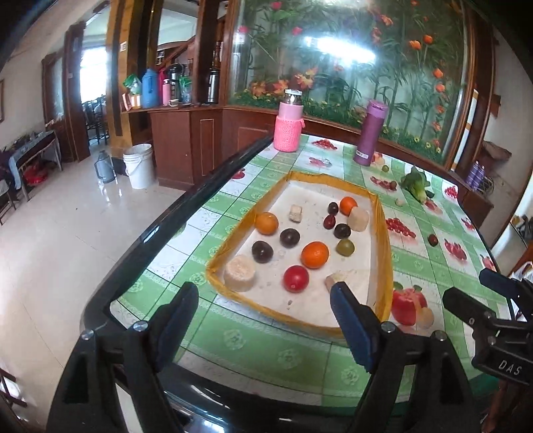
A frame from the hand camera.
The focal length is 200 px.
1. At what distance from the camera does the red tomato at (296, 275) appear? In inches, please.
Around 8.5 inches.
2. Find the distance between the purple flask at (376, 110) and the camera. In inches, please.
Looks like 18.4 inches.
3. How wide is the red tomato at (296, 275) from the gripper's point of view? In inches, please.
Maybe 1.1 inches.
